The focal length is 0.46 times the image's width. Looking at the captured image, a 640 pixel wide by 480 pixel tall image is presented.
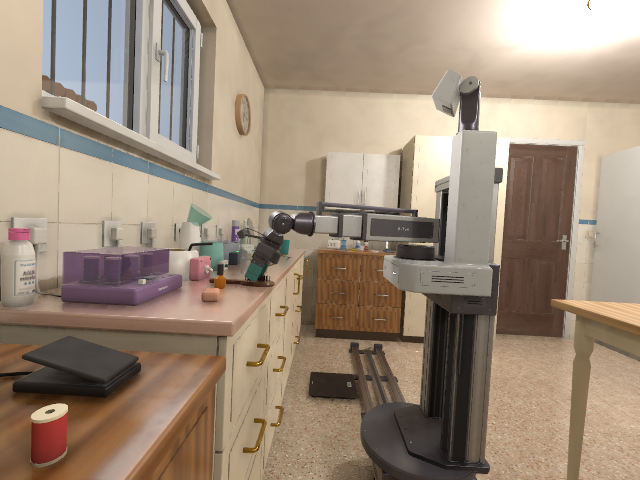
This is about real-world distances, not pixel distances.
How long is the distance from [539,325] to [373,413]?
280.8cm

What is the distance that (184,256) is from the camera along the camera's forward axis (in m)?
0.983

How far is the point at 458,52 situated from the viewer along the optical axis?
2.372m

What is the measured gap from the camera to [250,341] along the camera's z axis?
795mm

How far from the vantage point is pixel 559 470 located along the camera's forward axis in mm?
1358

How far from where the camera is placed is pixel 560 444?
1531mm

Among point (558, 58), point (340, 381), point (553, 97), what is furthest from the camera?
point (553, 97)

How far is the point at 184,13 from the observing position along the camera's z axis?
5.102 ft

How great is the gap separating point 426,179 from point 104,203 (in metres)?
2.445

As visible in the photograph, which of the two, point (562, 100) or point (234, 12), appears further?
point (562, 100)

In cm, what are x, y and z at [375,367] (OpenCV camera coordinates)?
(40.6, 93.3, 223.5)

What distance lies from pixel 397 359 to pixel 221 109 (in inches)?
88.60

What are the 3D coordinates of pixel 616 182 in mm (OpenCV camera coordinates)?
(2831, -549, 2916)

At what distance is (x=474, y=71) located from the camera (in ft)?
8.640

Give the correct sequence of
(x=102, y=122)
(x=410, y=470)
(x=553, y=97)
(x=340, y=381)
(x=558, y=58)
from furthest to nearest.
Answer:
(x=553, y=97) > (x=558, y=58) > (x=340, y=381) > (x=410, y=470) > (x=102, y=122)

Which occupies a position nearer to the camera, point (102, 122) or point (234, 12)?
point (102, 122)

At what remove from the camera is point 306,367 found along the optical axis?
2.238 m

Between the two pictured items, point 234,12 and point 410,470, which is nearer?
point 410,470

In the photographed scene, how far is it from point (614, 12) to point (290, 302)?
8.336ft

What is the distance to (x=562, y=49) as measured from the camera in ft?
7.449

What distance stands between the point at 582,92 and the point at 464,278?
322.2 centimetres

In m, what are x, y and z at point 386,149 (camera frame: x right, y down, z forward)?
(0.686, -0.933, 3.149)

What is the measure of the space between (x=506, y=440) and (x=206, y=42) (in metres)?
2.730
